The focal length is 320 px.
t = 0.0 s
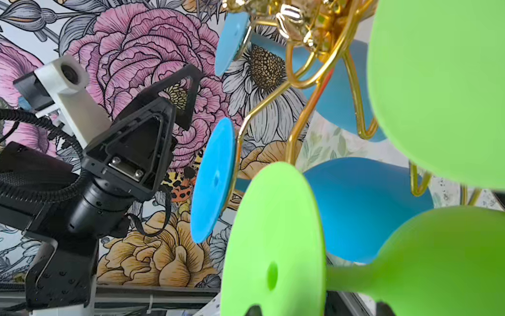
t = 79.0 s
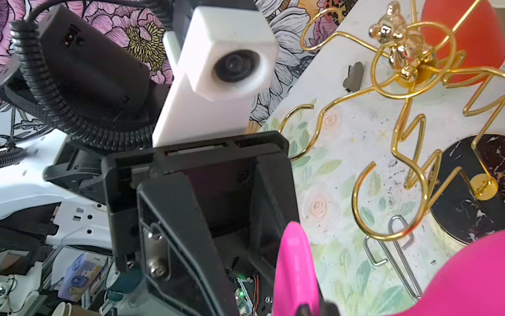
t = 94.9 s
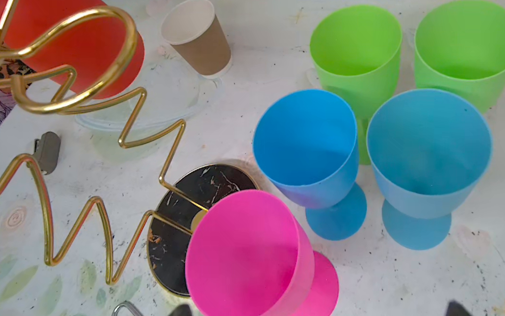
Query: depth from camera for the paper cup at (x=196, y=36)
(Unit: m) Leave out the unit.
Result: 0.475
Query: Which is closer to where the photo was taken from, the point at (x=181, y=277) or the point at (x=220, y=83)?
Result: point at (x=181, y=277)
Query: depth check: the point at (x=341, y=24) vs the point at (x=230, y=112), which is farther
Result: point at (x=230, y=112)
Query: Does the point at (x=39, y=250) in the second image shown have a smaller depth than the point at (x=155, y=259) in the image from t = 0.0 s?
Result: yep
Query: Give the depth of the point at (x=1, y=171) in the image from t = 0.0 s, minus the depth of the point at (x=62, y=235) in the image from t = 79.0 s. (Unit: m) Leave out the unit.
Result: -0.091
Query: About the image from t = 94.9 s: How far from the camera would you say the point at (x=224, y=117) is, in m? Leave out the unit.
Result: 0.513
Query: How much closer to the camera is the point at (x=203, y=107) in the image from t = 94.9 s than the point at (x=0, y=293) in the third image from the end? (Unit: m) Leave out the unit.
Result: 0.208
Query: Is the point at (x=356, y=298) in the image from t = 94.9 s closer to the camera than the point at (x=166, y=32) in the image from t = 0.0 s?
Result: yep
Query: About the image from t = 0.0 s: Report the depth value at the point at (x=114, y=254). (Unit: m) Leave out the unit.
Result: 0.801
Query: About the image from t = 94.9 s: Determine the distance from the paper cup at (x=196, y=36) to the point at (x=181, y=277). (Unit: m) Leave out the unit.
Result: 0.297
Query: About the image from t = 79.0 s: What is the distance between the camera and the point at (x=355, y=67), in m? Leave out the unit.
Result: 0.638
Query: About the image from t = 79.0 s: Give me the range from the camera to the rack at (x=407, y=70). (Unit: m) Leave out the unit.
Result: 0.217
